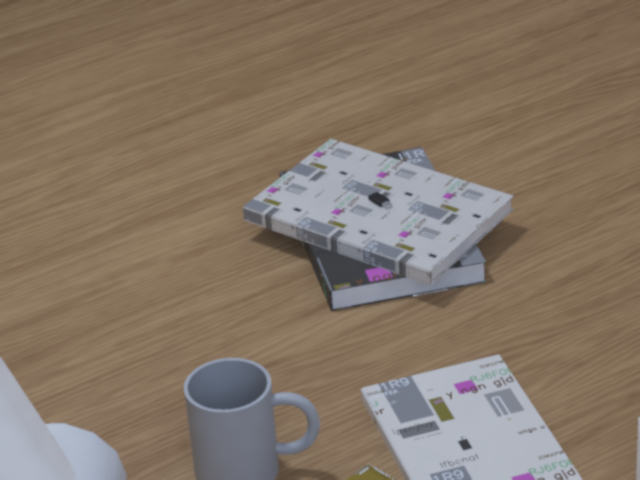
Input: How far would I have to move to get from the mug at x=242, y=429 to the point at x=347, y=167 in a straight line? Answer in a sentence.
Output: I get 0.44 m.
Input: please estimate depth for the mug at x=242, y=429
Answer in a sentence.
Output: The camera is 1.53 m from the mug at x=242, y=429.
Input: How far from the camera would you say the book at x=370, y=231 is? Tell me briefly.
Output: Maybe 1.80 m.
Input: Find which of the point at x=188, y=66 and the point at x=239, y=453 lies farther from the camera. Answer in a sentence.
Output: The point at x=188, y=66 sits farther back.
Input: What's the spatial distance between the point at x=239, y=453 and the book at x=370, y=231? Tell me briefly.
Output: Close to 0.34 m.
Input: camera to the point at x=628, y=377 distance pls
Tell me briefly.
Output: Approximately 1.66 m.
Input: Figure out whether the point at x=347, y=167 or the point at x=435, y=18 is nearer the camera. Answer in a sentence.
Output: I'd say the point at x=347, y=167.
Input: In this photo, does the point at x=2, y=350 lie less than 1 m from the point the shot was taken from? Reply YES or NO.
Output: NO
